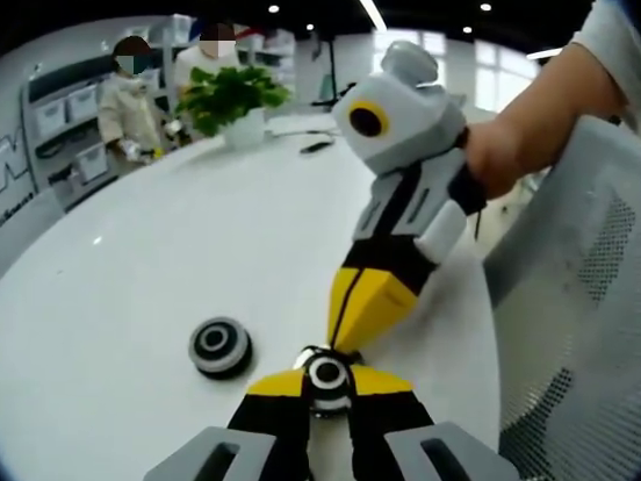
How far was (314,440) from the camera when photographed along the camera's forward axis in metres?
0.100

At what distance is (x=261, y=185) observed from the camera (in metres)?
0.424

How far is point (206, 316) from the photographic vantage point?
7.09 inches

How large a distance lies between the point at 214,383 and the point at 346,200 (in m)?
0.280

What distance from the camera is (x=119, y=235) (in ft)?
1.074

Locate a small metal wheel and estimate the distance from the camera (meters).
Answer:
(325, 372), 0.120 meters

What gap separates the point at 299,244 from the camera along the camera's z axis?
0.846 feet

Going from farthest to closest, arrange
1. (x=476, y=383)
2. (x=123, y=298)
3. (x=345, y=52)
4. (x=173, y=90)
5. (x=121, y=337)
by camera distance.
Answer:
(x=345, y=52), (x=173, y=90), (x=123, y=298), (x=121, y=337), (x=476, y=383)

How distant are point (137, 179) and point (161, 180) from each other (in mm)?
228

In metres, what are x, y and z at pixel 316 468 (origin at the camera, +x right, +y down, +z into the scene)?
(-0.003, 0.116, 0.086)

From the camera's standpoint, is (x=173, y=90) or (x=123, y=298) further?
(x=173, y=90)

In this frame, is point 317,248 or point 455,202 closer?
point 455,202

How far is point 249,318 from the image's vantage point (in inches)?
7.00

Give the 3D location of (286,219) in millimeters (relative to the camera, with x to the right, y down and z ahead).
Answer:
(-43, -27, 306)

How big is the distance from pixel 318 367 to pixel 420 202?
106mm

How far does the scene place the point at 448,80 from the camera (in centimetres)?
341.3

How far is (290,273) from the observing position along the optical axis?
0.721 feet

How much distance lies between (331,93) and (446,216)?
2.114 metres
